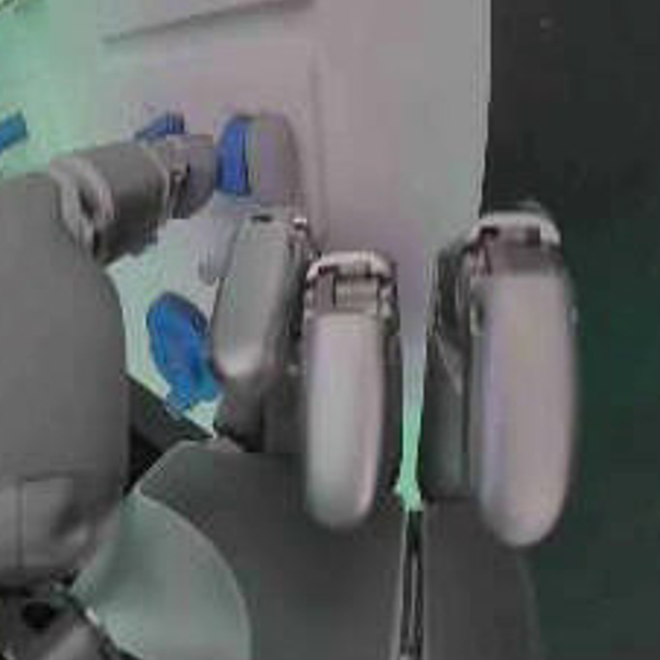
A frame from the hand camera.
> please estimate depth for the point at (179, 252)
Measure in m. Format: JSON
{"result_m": 0.193}
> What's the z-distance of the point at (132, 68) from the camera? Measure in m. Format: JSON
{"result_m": 0.137}
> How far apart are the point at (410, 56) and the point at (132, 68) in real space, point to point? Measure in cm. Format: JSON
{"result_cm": 11.7}
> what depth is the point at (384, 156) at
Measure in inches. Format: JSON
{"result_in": 4.7}
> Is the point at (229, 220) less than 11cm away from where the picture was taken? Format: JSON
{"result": false}
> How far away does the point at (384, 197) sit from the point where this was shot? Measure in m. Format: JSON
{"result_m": 0.128}
